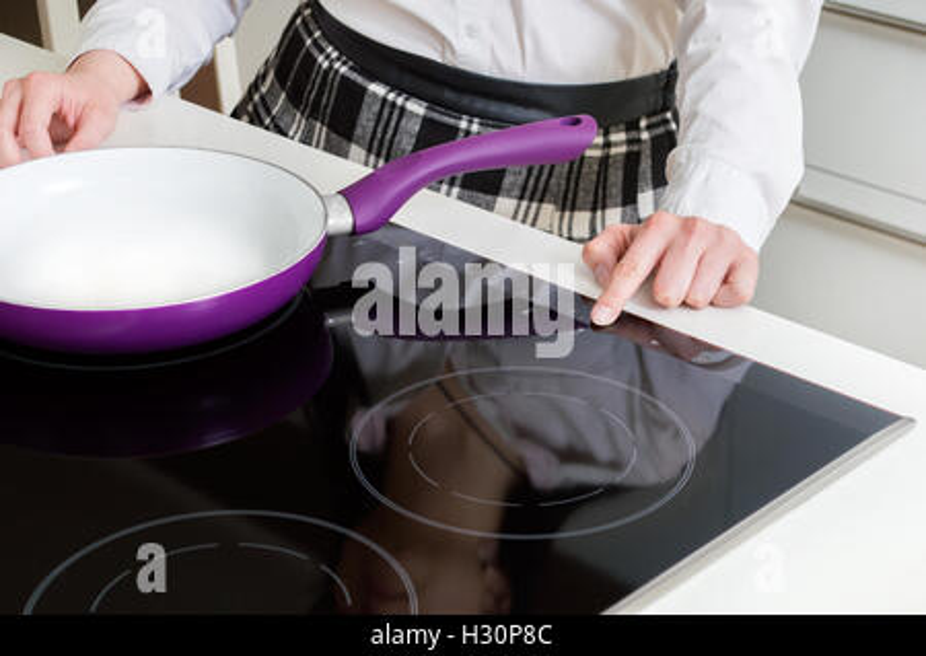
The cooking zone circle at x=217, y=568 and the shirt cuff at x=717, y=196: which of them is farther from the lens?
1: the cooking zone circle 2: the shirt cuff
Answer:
2
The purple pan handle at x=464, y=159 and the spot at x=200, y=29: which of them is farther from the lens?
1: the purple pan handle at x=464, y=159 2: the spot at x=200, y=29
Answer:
2
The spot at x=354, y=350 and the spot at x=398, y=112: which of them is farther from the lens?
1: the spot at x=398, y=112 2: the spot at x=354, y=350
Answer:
1
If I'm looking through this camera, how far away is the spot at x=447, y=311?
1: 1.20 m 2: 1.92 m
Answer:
1
